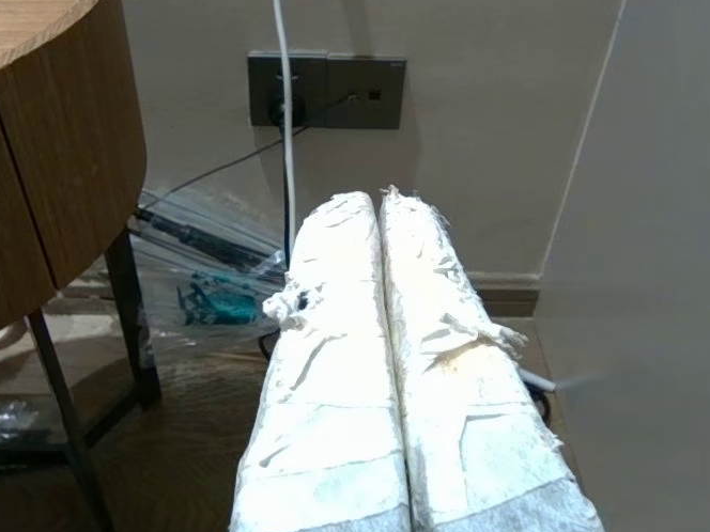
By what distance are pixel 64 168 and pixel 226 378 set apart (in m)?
0.575

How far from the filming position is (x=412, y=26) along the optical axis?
74.4cm

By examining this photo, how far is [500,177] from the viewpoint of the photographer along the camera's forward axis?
896 millimetres

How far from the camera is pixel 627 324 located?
0.743 metres

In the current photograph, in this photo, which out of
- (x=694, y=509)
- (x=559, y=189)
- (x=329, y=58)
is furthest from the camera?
(x=559, y=189)

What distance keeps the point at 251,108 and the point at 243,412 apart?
0.396 meters

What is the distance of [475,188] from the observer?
906 mm

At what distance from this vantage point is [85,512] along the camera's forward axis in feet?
2.571

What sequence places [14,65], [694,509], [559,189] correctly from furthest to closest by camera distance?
[559,189], [694,509], [14,65]

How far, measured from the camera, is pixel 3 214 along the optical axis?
375mm

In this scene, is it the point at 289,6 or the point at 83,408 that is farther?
the point at 83,408

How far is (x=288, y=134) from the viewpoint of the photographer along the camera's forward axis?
0.752 metres

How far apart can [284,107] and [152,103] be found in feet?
0.556

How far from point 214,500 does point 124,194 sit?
46.8 cm

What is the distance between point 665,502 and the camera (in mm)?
660

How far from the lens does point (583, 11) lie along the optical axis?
743 mm

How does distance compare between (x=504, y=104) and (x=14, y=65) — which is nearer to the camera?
(x=14, y=65)

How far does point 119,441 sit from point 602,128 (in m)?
0.698

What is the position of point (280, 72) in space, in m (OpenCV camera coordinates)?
(-0.086, -0.218, 0.765)

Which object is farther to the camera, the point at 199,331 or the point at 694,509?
the point at 199,331

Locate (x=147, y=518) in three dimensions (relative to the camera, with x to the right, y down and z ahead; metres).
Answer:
(-0.244, 0.296, 0.787)

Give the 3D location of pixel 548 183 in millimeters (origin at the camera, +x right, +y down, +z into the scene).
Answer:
(248, -107, 905)

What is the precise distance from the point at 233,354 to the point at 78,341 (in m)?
0.228
